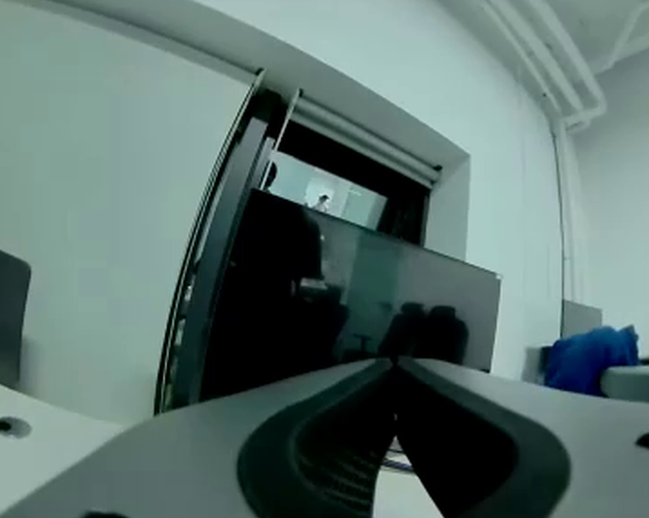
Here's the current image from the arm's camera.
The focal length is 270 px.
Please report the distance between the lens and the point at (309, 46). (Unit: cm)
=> 71.6
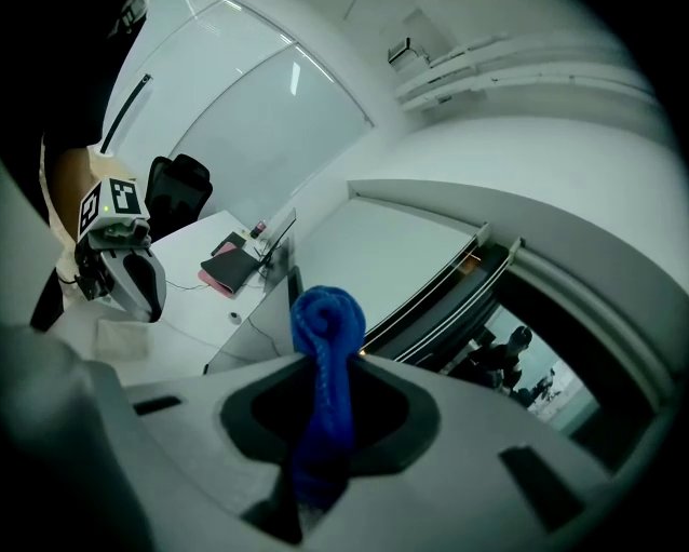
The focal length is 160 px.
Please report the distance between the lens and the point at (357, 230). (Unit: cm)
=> 105.2
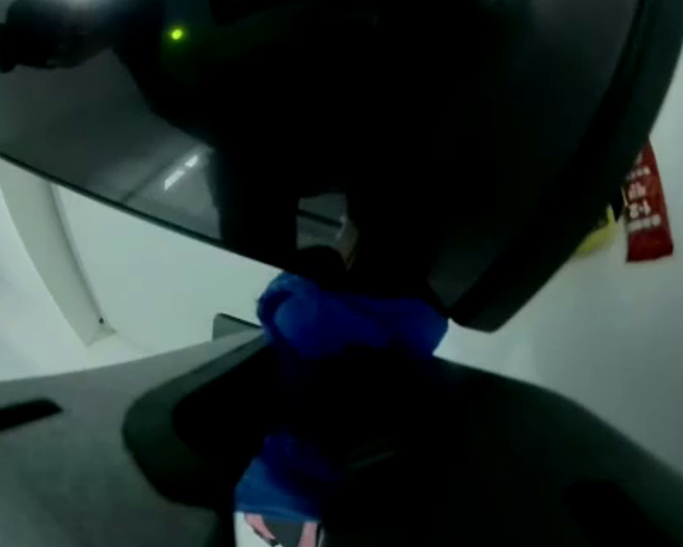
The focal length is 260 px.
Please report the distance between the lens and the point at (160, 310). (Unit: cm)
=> 83.1
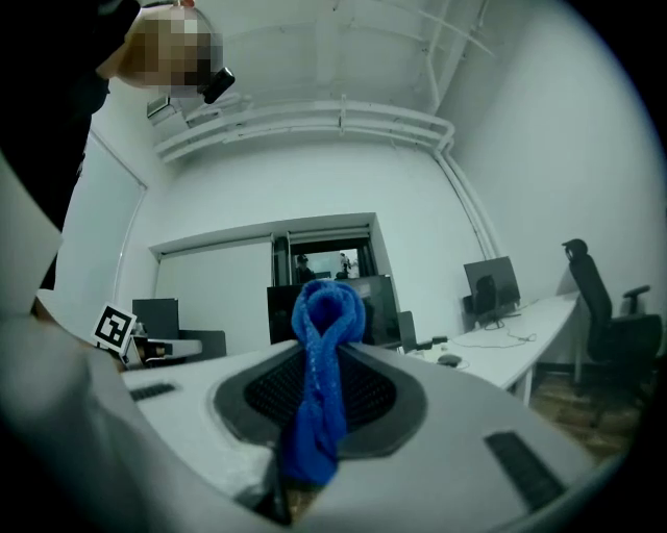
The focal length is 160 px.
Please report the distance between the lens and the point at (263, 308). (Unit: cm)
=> 109.7
